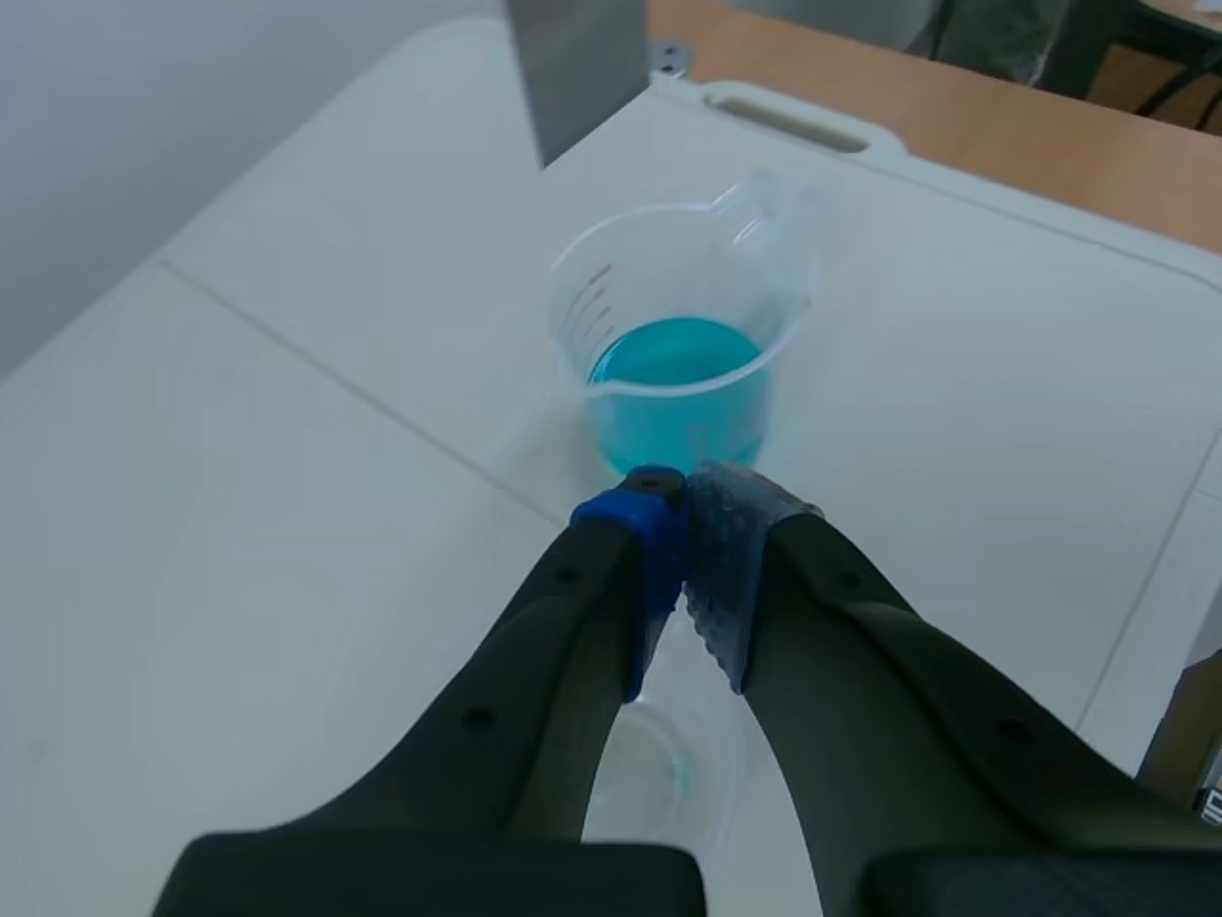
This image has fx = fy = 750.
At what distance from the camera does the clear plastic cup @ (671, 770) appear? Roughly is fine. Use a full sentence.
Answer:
From the viewpoint of this photo, the clear plastic cup @ (671, 770) is 27 cm away.
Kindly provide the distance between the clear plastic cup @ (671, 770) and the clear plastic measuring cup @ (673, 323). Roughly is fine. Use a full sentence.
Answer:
The clear plastic cup @ (671, 770) and the clear plastic measuring cup @ (673, 323) are 19 cm apart.
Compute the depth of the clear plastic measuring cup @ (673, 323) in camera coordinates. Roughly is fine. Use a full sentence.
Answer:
The camera sees the clear plastic measuring cup @ (673, 323) at a depth of 33 cm.
